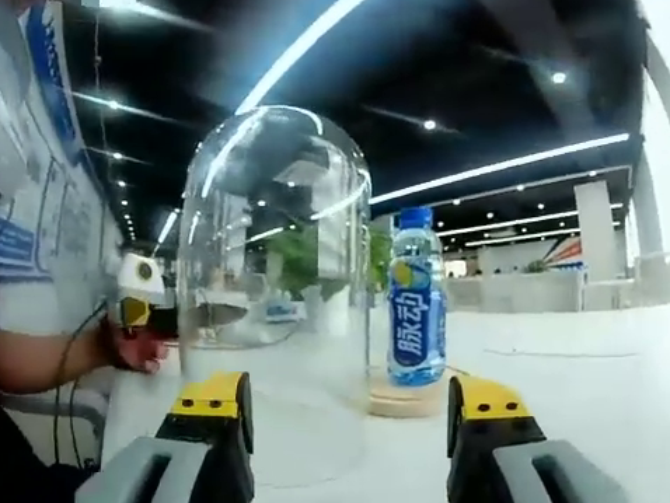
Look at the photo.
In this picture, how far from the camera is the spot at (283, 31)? 195 cm
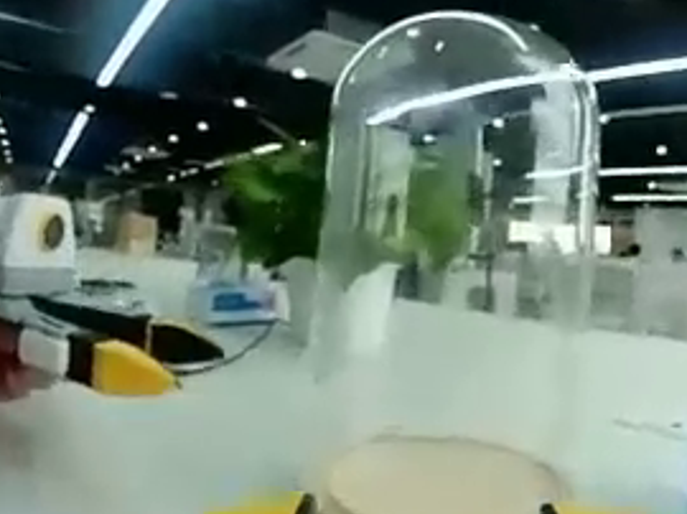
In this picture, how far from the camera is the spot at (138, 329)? 36 cm
